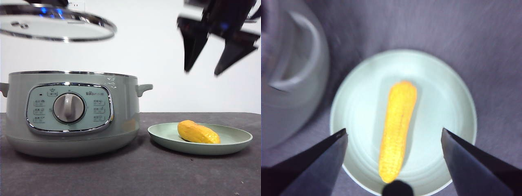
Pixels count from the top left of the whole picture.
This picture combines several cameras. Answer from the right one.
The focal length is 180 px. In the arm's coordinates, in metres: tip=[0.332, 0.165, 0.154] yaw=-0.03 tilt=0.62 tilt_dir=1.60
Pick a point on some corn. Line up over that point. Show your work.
Corn: pixel (397, 129)
Spot straight below the gripper: (397, 137)
Offset right in the image ≈ 0.001 m
Offset up in the image ≈ 0.010 m
Image right, in the arm's axes = (cos(yaw), sin(yaw)) = (cos(-0.03), sin(-0.03)) = (1.000, -0.030)
Image up, in the arm's axes = (-sin(yaw), cos(yaw)) = (0.030, 1.000)
Move = offset right × image right + offset up × image up = 0.001 × (1.000, -0.030) + 0.010 × (0.030, 1.000) = (0.001, 0.010) m
Target = tip + move = (0.332, 0.165) + (0.001, 0.010) = (0.333, 0.175) m
Length of the move = √(0.001² + 0.010²) = 0.010 m
Lined up already (within 0.02 m)? 0.010 < 0.02, so yes
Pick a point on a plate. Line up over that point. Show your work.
Plate: pixel (445, 101)
Spot straight below the gripper: (397, 137)
Offset right in the image ≈ 0.071 m
Offset up in the image ≈ 0.054 m
Image right, in the arm's axes = (cos(yaw), sin(yaw)) = (cos(-0.03), sin(-0.03)) = (1.000, -0.030)
Image up, in the arm's axes = (-sin(yaw), cos(yaw)) = (0.030, 1.000)
Move = offset right × image right + offset up × image up = 0.071 × (1.000, -0.030) + 0.054 × (0.030, 1.000) = (0.073, 0.052) m
Target = tip + move = (0.332, 0.165) + (0.073, 0.052) = (0.405, 0.217) m
Length of the move = √(0.073² + 0.052²) = 0.090 m
Lined up already (within 0.02 m)? 0.090 ≥ 0.02, so no
